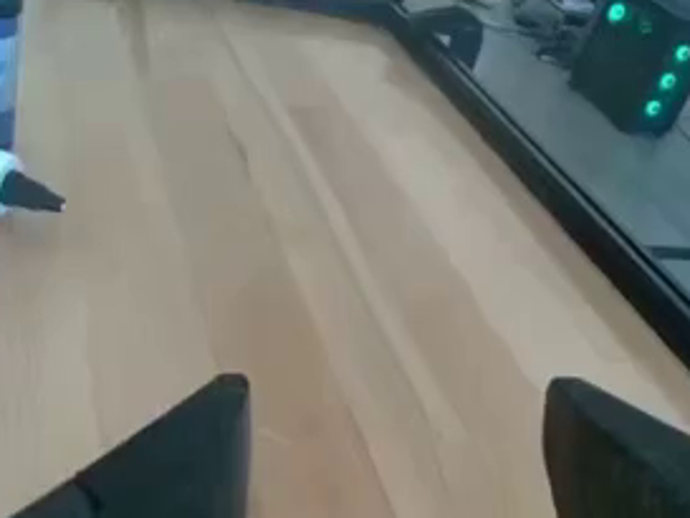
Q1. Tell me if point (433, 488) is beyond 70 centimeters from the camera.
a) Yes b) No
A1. b

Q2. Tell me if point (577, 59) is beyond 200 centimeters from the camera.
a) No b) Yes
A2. b

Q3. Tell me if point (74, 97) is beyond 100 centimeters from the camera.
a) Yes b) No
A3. b

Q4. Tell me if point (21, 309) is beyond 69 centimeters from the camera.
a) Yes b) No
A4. b

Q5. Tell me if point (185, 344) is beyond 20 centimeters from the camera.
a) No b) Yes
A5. b

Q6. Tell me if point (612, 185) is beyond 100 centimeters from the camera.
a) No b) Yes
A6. b

